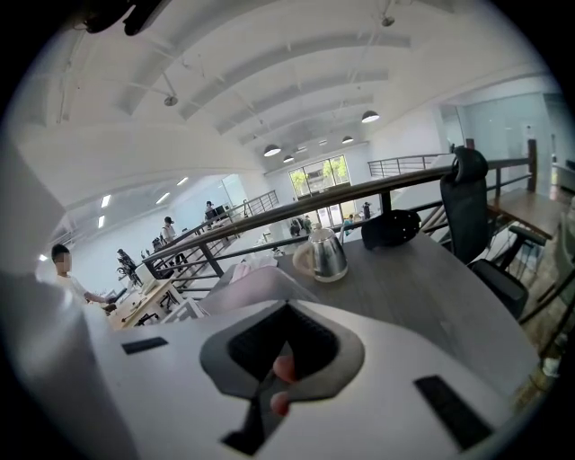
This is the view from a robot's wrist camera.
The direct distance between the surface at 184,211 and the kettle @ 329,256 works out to 7.07 metres.
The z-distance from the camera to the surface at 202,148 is 2.95 metres.
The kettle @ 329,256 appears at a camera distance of 0.49 metres.
